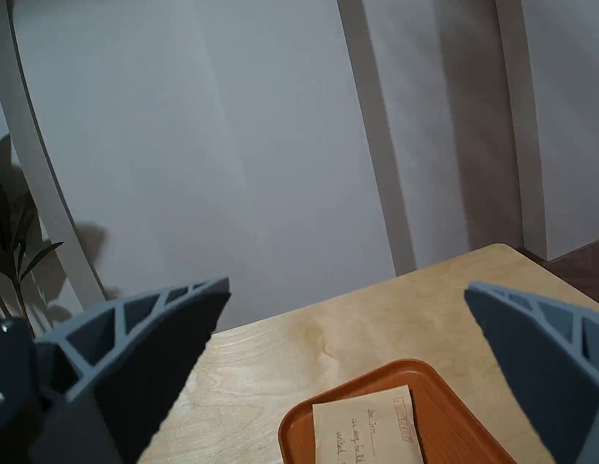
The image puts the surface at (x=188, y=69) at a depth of 139 centimetres.
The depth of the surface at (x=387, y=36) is 143 centimetres.
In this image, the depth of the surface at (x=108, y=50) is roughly 134 centimetres.
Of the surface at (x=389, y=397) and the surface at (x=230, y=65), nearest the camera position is the surface at (x=389, y=397).
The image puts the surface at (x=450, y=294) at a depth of 48 centimetres.
